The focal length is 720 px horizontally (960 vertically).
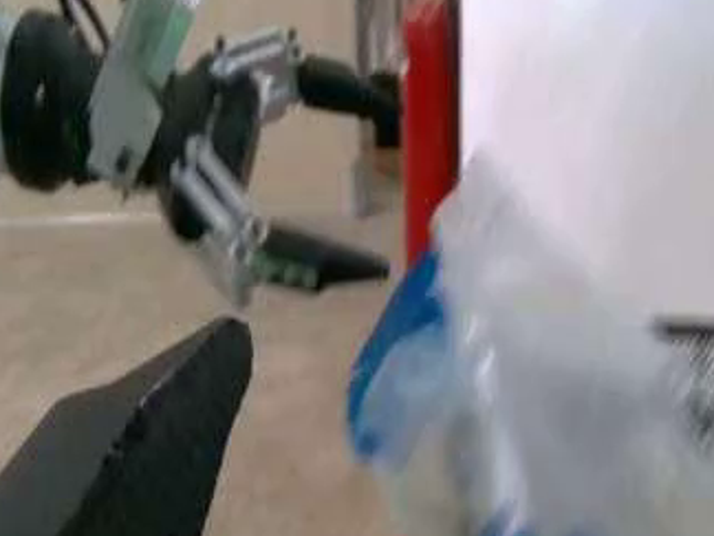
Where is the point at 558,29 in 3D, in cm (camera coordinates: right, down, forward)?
(24.5, -21.7, 85.6)

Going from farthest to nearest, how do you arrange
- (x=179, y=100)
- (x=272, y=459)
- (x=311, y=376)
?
(x=311, y=376)
(x=272, y=459)
(x=179, y=100)

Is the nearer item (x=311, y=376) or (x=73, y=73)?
(x=73, y=73)

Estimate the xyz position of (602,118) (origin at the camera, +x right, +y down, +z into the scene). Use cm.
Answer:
(28.0, -12.9, 79.3)

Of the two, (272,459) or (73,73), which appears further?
(272,459)

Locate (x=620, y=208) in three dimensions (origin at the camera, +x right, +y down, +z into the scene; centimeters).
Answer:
(29.6, -5.1, 77.6)

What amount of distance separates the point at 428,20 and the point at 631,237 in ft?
1.586

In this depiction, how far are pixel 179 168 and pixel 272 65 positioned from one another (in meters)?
0.082

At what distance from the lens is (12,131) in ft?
1.281

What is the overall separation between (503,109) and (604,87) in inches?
8.34

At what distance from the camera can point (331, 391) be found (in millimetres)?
1074

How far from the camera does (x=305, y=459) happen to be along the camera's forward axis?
2.983 ft

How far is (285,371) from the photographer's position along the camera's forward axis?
115.0cm

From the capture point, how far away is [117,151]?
37.6 cm

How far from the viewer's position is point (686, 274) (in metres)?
0.689

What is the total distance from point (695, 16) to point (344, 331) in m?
0.751

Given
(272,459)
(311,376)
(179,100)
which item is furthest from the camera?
(311,376)

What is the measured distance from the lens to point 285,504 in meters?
0.826

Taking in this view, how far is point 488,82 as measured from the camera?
101.4cm

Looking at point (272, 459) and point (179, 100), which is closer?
point (179, 100)

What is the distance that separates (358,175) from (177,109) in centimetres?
178.2

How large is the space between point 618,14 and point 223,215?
0.557 meters

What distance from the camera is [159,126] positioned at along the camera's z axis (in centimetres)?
37.3
